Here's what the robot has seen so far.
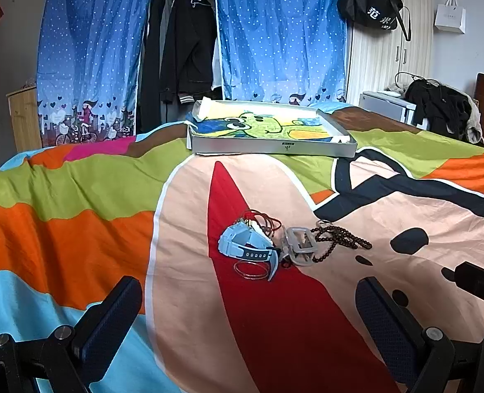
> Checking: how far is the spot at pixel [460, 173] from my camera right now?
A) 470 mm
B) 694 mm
A
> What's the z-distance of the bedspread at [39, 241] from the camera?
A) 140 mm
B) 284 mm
B
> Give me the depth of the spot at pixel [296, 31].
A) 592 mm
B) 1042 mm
B
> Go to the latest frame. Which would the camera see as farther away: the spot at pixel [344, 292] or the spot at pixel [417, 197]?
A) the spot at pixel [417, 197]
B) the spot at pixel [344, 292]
A
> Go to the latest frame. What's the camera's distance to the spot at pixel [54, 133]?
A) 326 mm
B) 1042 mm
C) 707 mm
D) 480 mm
B
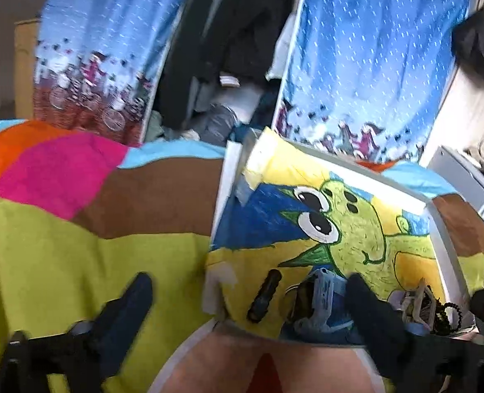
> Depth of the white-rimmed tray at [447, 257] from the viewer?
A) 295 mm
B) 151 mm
A
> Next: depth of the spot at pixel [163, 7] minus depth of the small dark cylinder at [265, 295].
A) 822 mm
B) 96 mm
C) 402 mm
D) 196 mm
C
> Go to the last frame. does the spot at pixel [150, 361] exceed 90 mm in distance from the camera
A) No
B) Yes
B
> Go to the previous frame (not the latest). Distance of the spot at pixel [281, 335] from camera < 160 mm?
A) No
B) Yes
A
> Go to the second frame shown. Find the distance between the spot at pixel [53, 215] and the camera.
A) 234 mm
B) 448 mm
A
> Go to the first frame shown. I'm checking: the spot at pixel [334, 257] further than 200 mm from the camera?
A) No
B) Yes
B
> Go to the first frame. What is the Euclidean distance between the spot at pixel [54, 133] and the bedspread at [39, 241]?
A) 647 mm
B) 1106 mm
B
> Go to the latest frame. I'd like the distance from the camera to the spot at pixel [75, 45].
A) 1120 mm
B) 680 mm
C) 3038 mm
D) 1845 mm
B
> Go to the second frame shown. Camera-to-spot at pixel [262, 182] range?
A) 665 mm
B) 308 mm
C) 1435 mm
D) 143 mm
B
